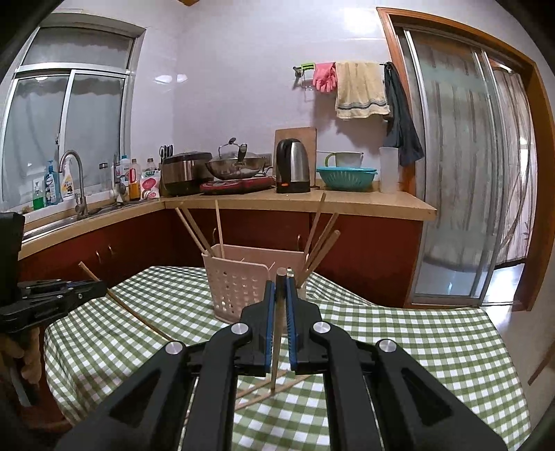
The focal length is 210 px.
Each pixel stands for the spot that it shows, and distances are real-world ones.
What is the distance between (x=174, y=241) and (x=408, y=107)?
139.0cm

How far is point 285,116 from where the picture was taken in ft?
3.780

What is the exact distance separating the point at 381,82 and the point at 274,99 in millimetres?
659

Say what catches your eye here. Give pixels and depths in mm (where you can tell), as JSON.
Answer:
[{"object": "sliding glass door", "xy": [450, 173]}, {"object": "pale perforated utensil holder", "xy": [239, 281], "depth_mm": 346}]

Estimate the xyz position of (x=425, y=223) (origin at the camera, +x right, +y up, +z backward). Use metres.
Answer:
(1.009, 0.075, -1.214)

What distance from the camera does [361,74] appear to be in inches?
32.69

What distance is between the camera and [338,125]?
105.9cm

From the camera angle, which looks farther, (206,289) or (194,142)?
(194,142)

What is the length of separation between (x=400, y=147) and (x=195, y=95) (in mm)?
1502

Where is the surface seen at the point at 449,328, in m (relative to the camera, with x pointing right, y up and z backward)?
(0.349, -0.192, -0.298)

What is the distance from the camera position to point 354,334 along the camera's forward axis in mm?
344

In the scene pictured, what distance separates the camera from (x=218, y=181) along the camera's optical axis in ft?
3.203

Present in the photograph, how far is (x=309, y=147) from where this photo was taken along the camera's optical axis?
3.672 feet

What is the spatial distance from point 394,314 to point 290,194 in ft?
1.941

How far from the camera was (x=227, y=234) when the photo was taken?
837 millimetres

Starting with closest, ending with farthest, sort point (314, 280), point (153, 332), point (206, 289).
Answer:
point (153, 332) < point (206, 289) < point (314, 280)

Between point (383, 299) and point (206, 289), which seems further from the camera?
point (383, 299)

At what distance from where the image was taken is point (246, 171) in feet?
3.242
